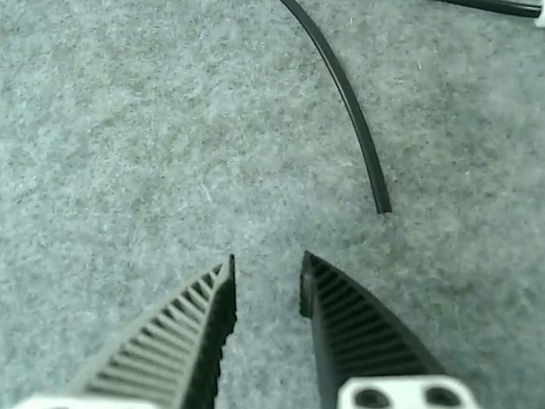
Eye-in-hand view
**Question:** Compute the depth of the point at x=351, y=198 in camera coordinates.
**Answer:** 16.9 cm

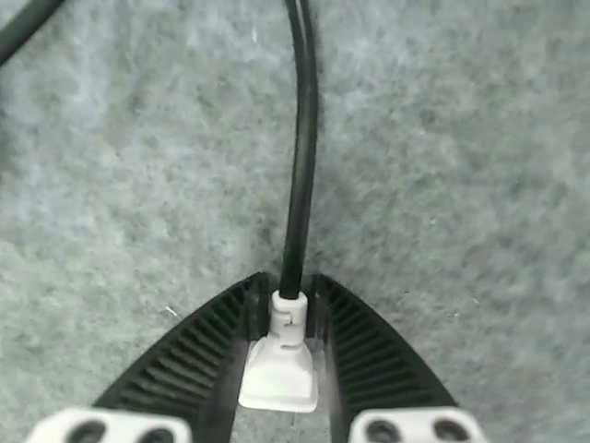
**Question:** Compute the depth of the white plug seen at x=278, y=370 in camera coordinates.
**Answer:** 11.9 cm

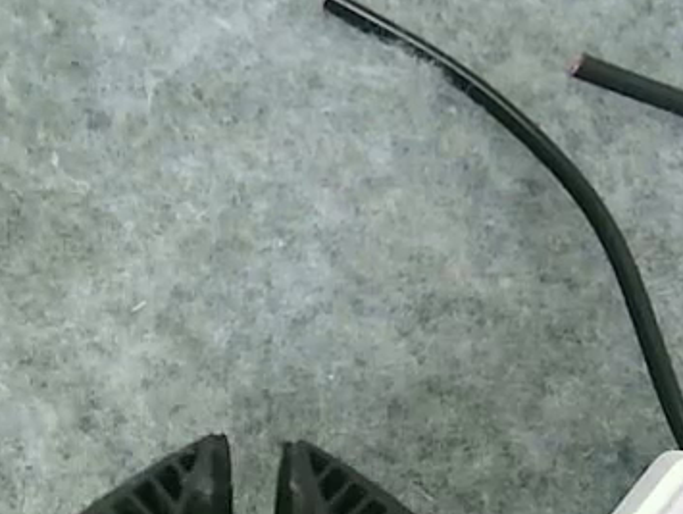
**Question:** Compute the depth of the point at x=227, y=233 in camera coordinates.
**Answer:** 16.8 cm

